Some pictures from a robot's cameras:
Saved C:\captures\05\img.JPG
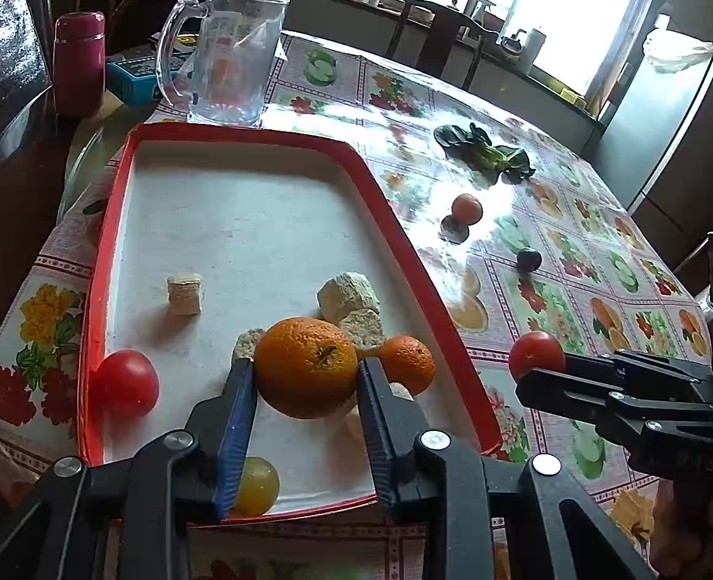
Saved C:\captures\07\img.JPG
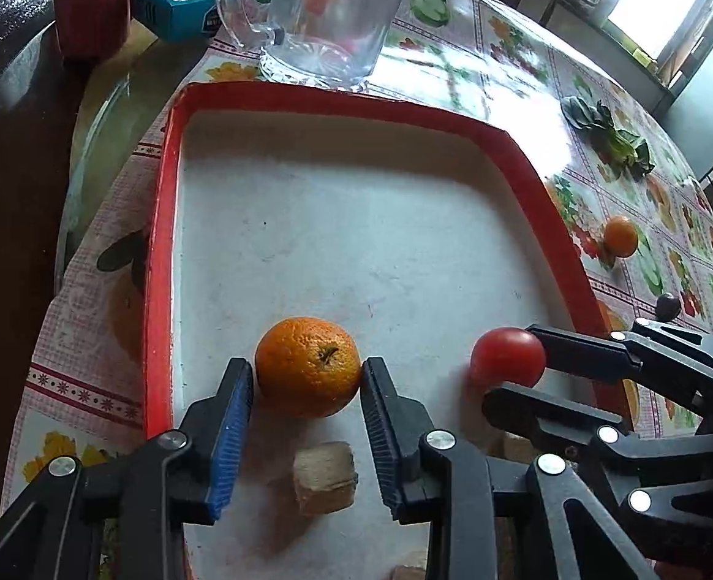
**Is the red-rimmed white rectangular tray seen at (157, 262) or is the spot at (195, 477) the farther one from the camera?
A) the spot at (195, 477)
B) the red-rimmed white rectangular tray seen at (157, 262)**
B) the red-rimmed white rectangular tray seen at (157, 262)

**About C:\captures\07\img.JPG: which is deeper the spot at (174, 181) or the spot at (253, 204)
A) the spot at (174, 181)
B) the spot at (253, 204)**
B) the spot at (253, 204)

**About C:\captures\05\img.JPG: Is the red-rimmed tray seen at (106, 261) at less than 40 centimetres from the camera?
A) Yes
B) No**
A) Yes

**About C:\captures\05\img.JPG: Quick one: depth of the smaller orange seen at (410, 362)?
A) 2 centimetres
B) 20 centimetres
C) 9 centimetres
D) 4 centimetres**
B) 20 centimetres

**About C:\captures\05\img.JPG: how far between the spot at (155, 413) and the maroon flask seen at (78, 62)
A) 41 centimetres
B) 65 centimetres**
A) 41 centimetres

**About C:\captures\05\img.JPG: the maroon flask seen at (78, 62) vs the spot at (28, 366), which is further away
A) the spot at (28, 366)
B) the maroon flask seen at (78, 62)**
B) the maroon flask seen at (78, 62)

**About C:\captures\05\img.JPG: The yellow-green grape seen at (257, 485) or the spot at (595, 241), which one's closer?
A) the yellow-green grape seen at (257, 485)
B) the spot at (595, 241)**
A) the yellow-green grape seen at (257, 485)

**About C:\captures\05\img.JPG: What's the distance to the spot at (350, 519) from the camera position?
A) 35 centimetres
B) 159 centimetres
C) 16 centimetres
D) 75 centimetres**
C) 16 centimetres

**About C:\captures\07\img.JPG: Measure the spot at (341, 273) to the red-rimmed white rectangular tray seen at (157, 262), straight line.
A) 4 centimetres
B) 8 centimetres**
B) 8 centimetres

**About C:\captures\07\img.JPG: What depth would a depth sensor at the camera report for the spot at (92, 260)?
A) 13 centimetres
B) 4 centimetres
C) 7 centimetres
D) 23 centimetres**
A) 13 centimetres

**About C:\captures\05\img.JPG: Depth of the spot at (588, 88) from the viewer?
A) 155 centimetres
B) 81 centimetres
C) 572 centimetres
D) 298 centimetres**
A) 155 centimetres

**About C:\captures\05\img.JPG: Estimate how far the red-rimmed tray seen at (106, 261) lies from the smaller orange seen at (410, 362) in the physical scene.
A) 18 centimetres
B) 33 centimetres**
A) 18 centimetres

